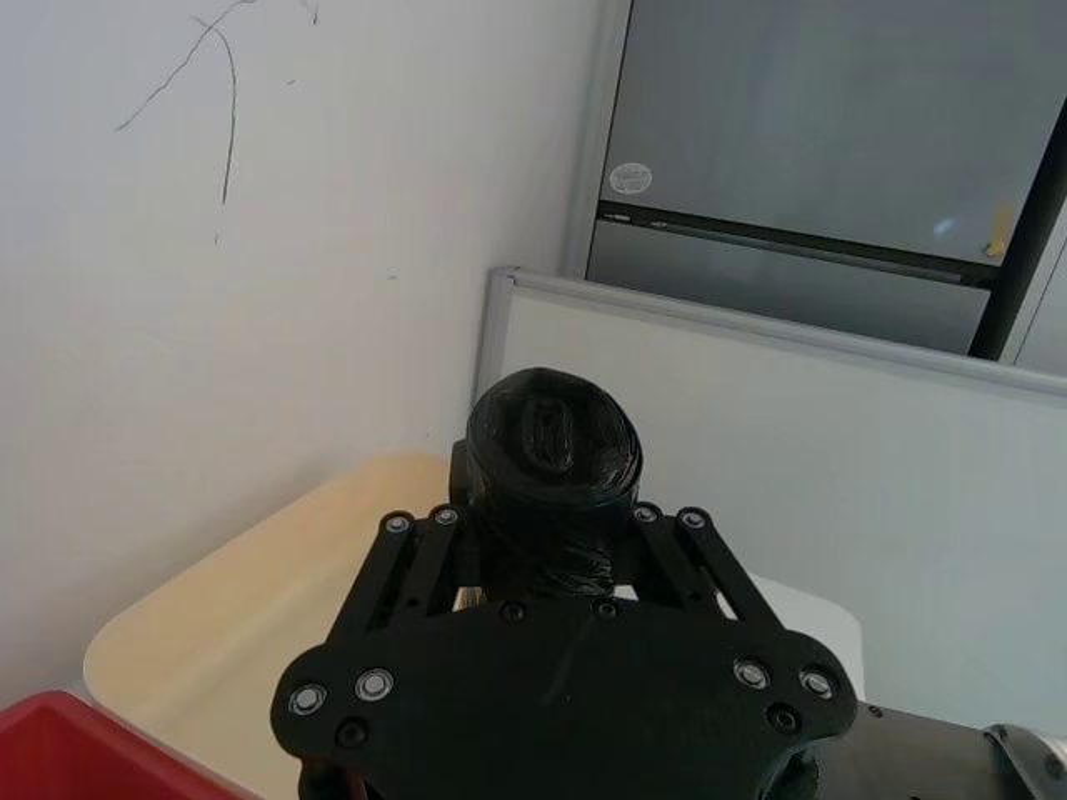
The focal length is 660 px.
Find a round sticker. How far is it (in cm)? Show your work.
Pixel: (632, 179)
Edge pixels: (607, 178), (651, 178)
Apparent span = 651 - 607 = 44 px
Physical span ≈ 6.9 cm
Distance = focal length * physical span / apparent span = 660 * 6.9 / 44 = 103.5 cm
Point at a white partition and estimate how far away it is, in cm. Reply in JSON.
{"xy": [816, 444], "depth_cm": 76.6}
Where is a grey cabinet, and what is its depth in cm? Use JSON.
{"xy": [816, 119], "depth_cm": 96.2}
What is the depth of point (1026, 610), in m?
0.759
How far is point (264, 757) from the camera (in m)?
0.429
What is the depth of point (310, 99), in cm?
45.3
